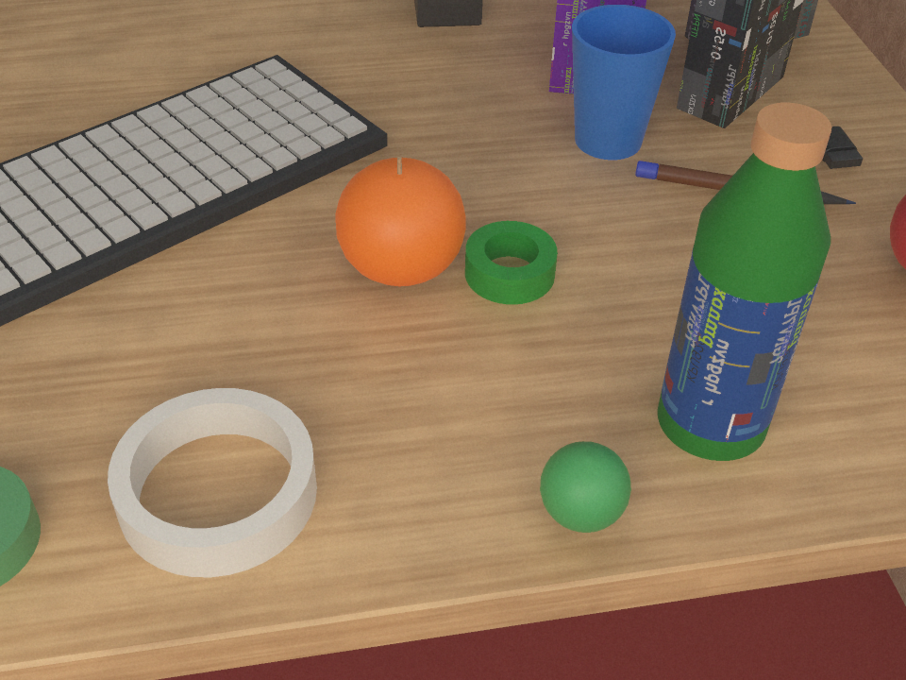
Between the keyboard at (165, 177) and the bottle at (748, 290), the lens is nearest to the bottle.
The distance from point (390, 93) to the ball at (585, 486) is 40.1 centimetres.
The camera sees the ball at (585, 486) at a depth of 50.0 centimetres.
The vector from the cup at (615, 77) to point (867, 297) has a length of 20.4 centimetres.
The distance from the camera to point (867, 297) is 65.1 centimetres.
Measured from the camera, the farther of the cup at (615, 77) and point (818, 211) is the cup at (615, 77).
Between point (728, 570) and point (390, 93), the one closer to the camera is point (728, 570).
